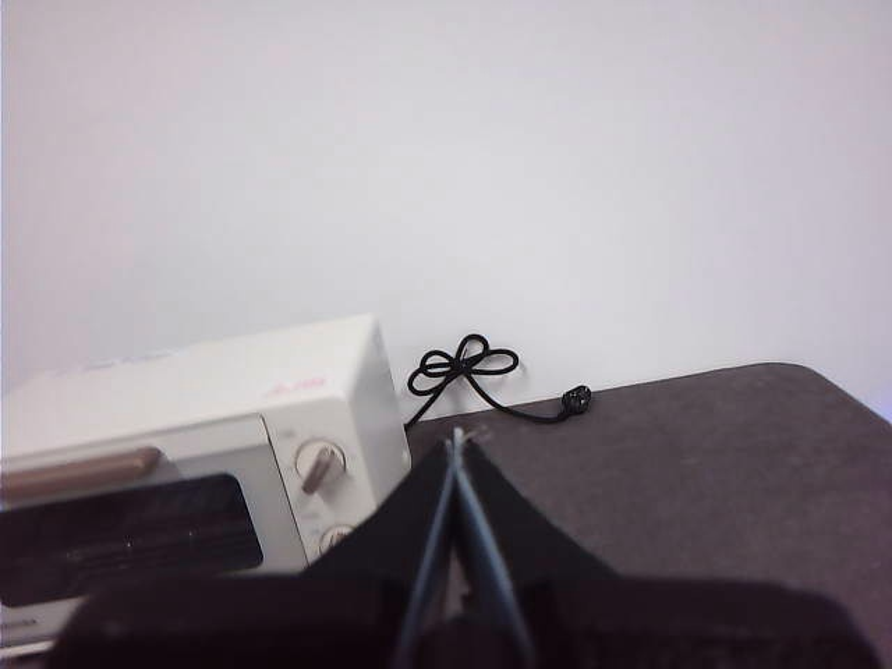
**Compared with the jaws, is the beige handle at [119, 467] on the left or the right?**
left

**How far forward must the end effector still travel before its fingertips come level with the beige handle at [119, 467] (millimeters)? Roughly is fine. Write numbers in words.**
two hundred seventy-three millimetres

